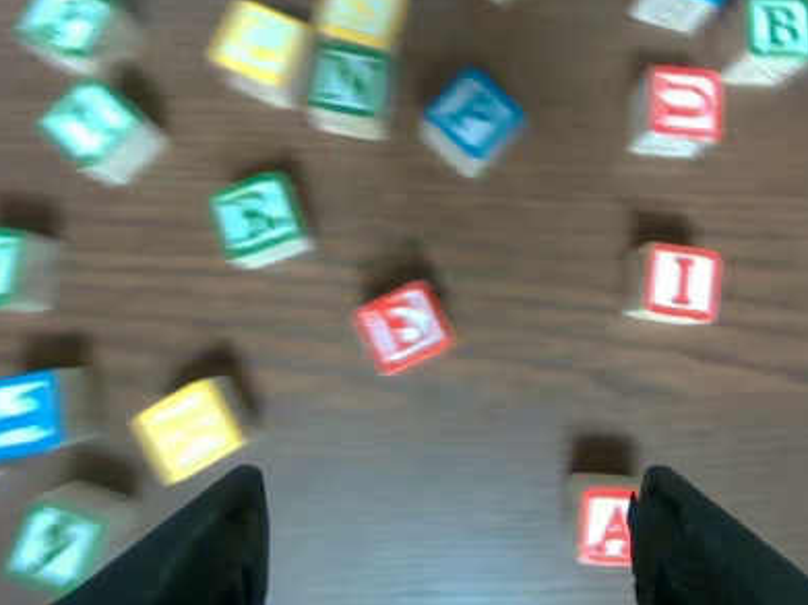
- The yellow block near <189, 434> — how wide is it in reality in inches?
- 1.4 inches
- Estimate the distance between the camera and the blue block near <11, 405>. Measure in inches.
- 10.0 inches
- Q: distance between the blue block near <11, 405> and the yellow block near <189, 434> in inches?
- 2.7 inches
